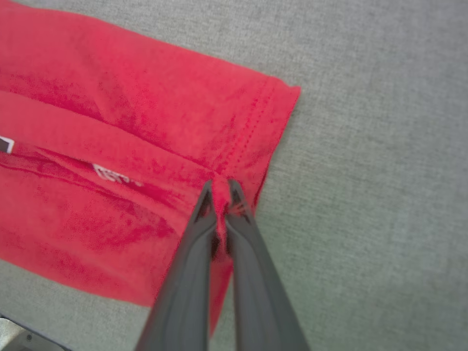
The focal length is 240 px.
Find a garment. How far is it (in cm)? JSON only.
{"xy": [80, 122], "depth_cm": 11.9}
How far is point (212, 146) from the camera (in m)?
0.119
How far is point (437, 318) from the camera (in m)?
0.109
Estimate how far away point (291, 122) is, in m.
0.121
